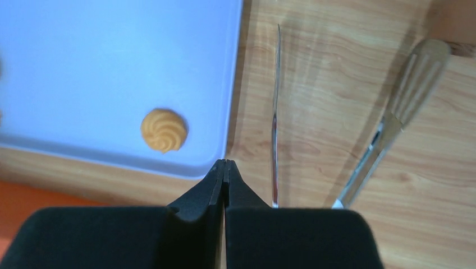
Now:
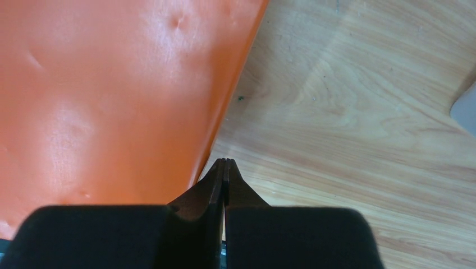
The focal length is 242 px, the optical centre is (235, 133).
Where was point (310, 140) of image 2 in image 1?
out of view
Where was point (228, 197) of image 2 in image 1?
on the gripper
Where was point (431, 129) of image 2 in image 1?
out of view
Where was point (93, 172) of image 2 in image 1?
out of view
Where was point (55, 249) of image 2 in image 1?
on the gripper
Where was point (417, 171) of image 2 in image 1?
out of view
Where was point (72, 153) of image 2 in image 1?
out of view
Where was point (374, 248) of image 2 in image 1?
on the gripper
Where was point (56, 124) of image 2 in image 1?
out of view
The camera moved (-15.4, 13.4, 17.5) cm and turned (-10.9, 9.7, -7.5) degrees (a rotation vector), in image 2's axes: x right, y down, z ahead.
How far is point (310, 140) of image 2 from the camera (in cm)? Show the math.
Same point in image 1: out of view, so can't triangulate
Depth ~ 16.8 cm
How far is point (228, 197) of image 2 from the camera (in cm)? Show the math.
Same point in image 1: it moves with the camera, so can't triangulate
Depth ~ 8.7 cm
